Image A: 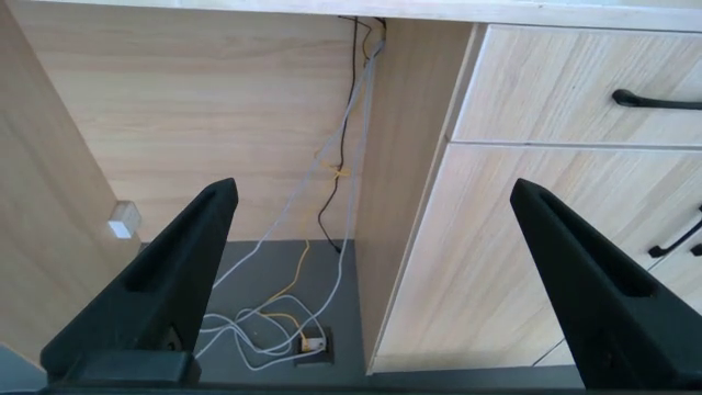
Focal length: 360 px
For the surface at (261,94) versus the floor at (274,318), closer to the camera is the surface at (261,94).
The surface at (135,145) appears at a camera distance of 96.7 cm.
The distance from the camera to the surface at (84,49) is 78.7 cm.
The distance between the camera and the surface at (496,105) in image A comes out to 36.9 cm.
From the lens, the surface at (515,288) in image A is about 65.1 cm away.
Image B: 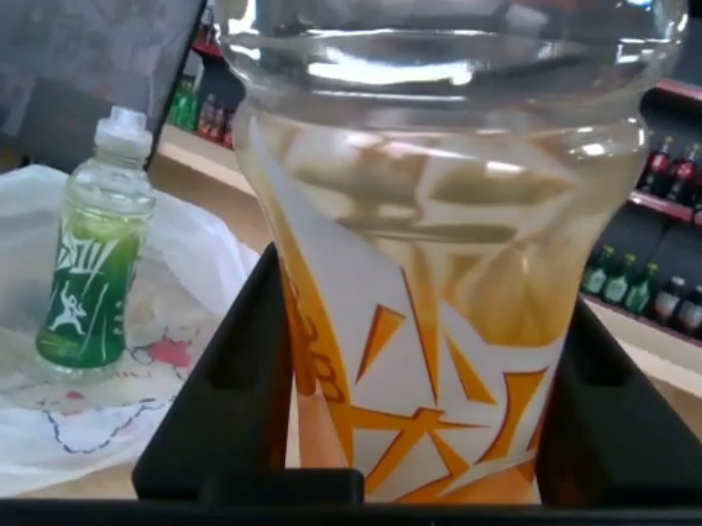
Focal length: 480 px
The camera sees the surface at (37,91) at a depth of 63.4 cm.
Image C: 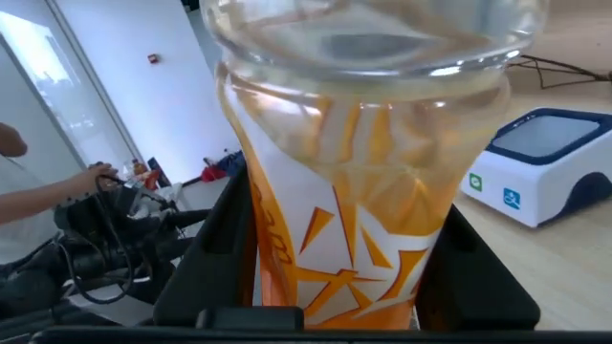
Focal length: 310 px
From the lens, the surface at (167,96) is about 304.0 cm away.
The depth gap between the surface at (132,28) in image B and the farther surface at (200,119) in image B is 183.2 cm.
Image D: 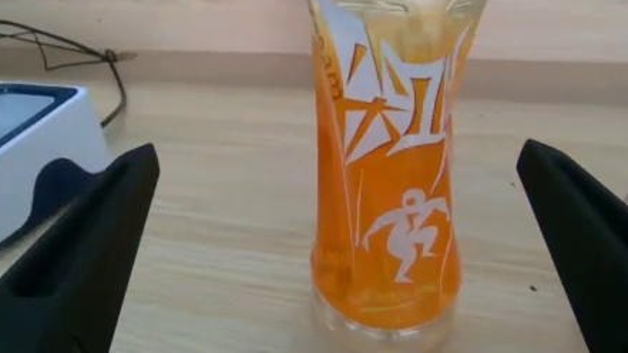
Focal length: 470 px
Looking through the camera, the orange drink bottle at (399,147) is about 15.0 cm away.
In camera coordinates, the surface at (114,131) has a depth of 43.3 cm.
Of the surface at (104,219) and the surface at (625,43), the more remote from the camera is the surface at (625,43).
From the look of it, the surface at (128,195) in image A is 109.4 cm from the camera.
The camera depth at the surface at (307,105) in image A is 91.1 cm.
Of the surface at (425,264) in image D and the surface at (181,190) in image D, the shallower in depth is the surface at (425,264) in image D.
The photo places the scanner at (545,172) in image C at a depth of 26.4 cm.
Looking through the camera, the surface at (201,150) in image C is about 334.1 cm away.
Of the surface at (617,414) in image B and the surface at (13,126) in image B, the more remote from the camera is the surface at (13,126) in image B.
